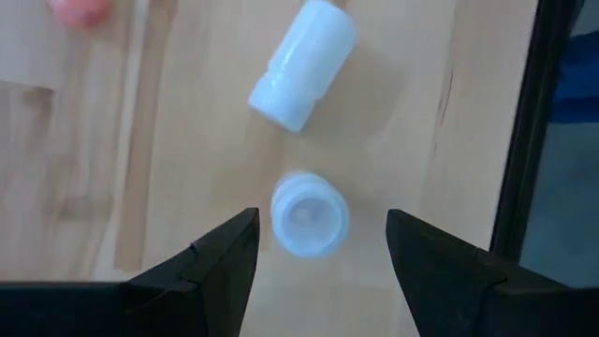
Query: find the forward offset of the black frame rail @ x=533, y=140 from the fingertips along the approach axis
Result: About 8.2 cm
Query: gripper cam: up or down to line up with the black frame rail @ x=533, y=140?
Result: Up
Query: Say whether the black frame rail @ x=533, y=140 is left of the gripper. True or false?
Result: False
